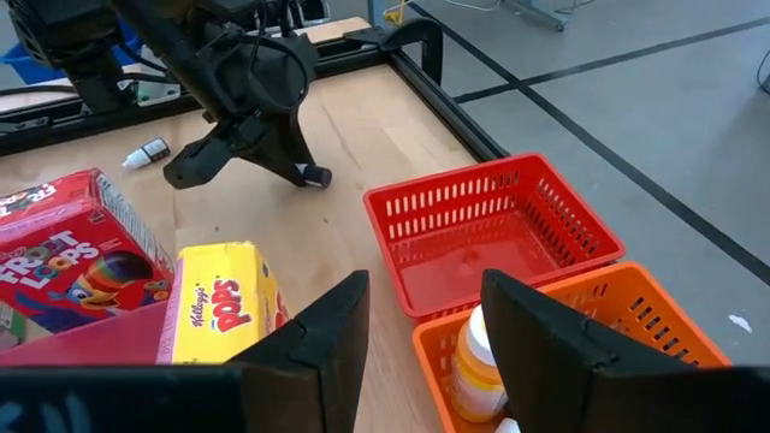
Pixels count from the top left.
1. Which way, up or down in the wrist camera picture, should the jaws move so they point straight at the yellow box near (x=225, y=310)?
down
2. How far ahead along the tool axis is the orange bin near (x=616, y=292) from the TCP (cm)? Number only.
12
3. fingertips to the yellow box, forward component along the gripper's axis only (cm)? Number only.
4
4. Work out how much the end effector should move sideways and vertically to point at the orange bin near (x=616, y=292). Use cm. Number only. Positive means right and up.
14, -8
5. How should I move, left or right, to get my gripper in line with the yellow box?
left
